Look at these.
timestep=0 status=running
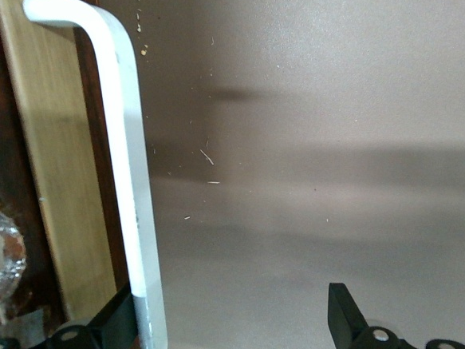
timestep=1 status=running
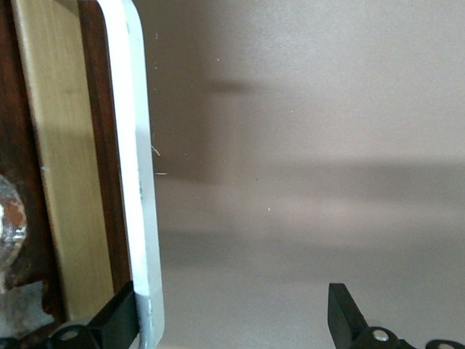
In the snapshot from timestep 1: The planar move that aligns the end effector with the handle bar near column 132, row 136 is 2 inches to the left and 3 inches up.
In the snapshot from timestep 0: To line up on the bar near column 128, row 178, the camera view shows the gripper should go up.
